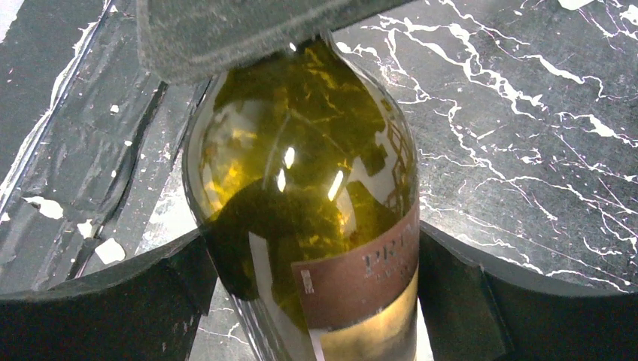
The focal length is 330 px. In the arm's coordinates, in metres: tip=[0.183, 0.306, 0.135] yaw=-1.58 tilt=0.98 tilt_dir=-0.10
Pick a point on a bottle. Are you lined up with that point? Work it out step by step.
Bottle: at (302, 180)
Going straight down, the gripper lands at: (315, 225)
Offset right in the picture ≈ -0.013 m
Offset up in the picture ≈ 0.013 m
Picture right, in the arm's axes = (cos(yaw), sin(yaw)) = (cos(-1.58), sin(-1.58)) = (-0.009, -1.000)
Picture up, in the arm's axes = (-sin(yaw), cos(yaw)) = (1.000, -0.009)
Move = offset right · picture right + offset up · picture up = -0.013 · (-0.009, -1.000) + 0.013 · (1.000, -0.009) = (0.013, 0.013) m
Goal = tip + move = (0.183, 0.306) + (0.013, 0.013) = (0.196, 0.319) m
Length of the move = √(0.013² + 0.013²) = 0.018 m
Lined up (within 0.02 m)? 0.018 < 0.02, so yes
